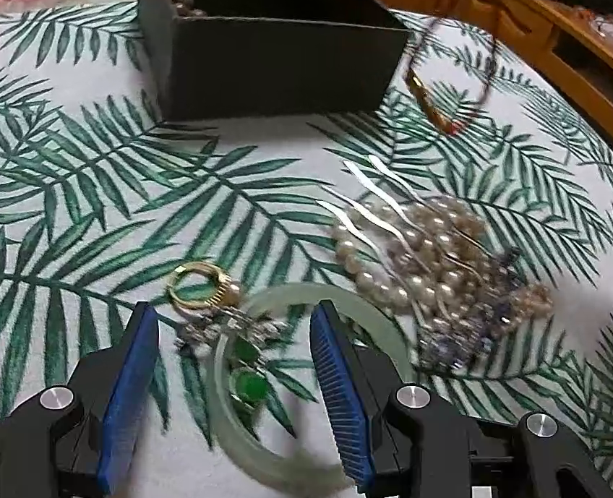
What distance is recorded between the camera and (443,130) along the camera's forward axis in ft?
0.874

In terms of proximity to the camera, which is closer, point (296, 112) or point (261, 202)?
point (261, 202)

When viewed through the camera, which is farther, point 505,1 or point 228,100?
point 505,1

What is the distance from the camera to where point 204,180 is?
18.6 centimetres

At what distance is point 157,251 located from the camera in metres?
0.158

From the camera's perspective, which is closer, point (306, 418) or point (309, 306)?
point (306, 418)

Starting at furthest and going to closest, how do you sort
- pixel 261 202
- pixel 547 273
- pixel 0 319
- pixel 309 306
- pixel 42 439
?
pixel 547 273, pixel 261 202, pixel 309 306, pixel 0 319, pixel 42 439

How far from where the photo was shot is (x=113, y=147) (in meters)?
0.183

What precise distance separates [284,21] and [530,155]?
20.6 cm

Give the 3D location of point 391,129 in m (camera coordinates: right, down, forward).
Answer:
(0.051, -0.068, 0.250)

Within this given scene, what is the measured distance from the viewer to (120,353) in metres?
0.093

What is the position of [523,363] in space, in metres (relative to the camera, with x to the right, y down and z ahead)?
(0.097, 0.052, 0.177)

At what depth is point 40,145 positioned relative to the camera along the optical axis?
170 millimetres

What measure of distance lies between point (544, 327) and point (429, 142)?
0.410ft

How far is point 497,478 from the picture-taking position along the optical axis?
2.90 inches

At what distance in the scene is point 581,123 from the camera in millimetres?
361

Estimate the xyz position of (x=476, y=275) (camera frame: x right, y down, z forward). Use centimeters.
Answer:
(7.0, 1.2, 17.4)

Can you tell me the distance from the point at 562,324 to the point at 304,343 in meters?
0.139

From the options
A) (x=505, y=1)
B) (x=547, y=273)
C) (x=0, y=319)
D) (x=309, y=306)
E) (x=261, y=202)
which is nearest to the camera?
(x=0, y=319)

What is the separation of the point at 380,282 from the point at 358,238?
24 mm

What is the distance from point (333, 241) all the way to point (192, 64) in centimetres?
9.9

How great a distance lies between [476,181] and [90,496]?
24.1 cm

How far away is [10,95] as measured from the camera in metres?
0.183
